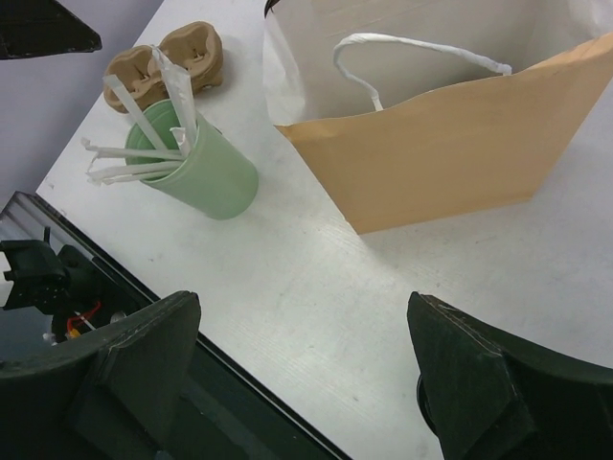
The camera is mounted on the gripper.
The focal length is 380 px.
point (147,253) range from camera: 591 mm
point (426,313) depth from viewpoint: 123 mm
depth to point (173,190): 445 mm
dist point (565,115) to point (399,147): 119 mm
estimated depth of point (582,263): 406 mm
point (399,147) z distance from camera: 276 mm
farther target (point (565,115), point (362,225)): point (362,225)
